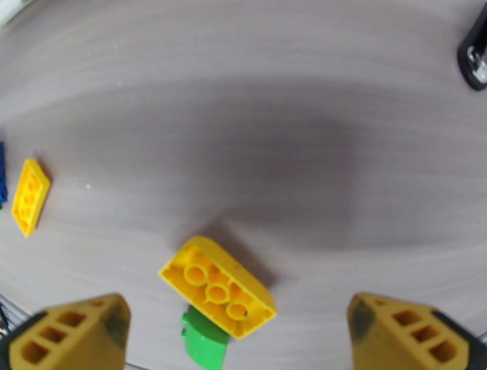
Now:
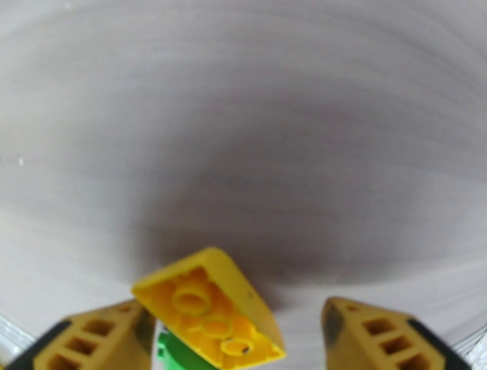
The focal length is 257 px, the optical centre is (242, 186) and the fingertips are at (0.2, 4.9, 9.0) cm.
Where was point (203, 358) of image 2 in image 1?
[217, 325]
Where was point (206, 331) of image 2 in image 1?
[212, 298]
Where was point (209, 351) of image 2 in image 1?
[220, 317]
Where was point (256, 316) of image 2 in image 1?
[244, 281]
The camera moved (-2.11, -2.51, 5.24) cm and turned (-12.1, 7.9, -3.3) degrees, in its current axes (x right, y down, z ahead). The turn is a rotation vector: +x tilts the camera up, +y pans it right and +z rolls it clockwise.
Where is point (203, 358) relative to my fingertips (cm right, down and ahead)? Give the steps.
Match in image 1: (217, 325)
Lens distortion: too large to triangulate
Estimated depth ≈ 9.4 cm
Right of the camera ≈ -1.8 cm
Down from the camera ≈ 7.7 cm
From the fingertips = (right, down, depth) - fingertips = (-1.8, 7.7, 9.4) - (0.2, 4.9, 9.0) = (-2.0, 2.8, 0.4) cm
Would the fingertips close on that exact spot? no
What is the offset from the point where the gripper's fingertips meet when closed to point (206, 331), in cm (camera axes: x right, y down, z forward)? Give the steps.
Match in image 1: (212, 298)
Lens distortion: too large to triangulate
Estimated depth ≈ 8.0 cm
Right of the camera ≈ -1.3 cm
Down from the camera ≈ 5.2 cm
From the fingertips = (right, down, depth) - fingertips = (-1.3, 5.2, 8.0) - (0.2, 4.9, 9.0) = (-1.5, 0.3, -1.0) cm
Would the fingertips close on that exact spot? yes
